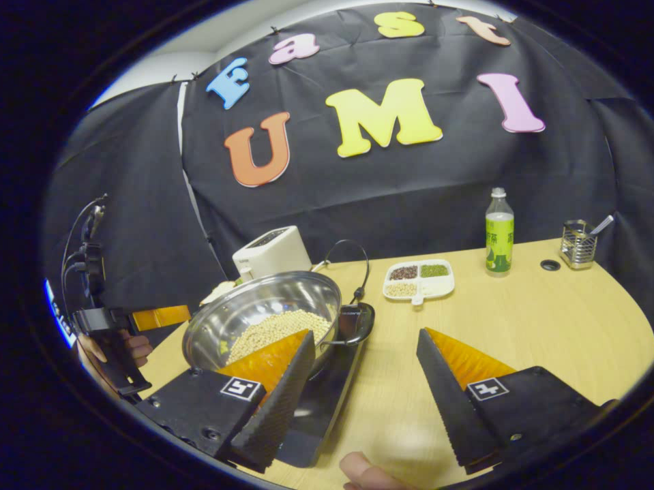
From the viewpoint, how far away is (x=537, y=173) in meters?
0.422

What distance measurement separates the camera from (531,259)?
1.193 ft

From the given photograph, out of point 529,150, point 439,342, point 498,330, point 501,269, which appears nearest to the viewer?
point 439,342

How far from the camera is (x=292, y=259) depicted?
1.965 ft

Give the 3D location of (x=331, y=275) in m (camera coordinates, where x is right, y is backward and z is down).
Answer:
(0.010, -0.612, 0.098)

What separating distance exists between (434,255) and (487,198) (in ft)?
0.946

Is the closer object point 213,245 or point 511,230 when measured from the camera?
point 511,230

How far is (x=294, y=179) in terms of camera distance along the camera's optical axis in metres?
0.758

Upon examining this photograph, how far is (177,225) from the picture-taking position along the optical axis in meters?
0.765

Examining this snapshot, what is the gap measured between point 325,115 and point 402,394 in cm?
87.8

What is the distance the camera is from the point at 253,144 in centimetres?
73.9

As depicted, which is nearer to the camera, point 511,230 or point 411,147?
point 511,230

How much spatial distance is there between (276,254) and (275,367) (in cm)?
44.3

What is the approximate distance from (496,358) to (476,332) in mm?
70

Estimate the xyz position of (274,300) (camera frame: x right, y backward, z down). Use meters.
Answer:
(-0.100, -0.387, 0.115)

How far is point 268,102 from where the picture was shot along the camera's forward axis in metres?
0.666

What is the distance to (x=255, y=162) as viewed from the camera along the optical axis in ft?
2.503

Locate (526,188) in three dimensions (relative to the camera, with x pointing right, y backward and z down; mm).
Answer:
(625, -462, -220)

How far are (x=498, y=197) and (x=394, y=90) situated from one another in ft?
1.822

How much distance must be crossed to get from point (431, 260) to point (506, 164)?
0.447m

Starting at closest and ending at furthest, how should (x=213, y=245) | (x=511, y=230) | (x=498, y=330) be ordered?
(x=498, y=330), (x=511, y=230), (x=213, y=245)

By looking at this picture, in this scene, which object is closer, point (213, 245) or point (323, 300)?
point (323, 300)

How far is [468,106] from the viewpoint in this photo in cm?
45.6
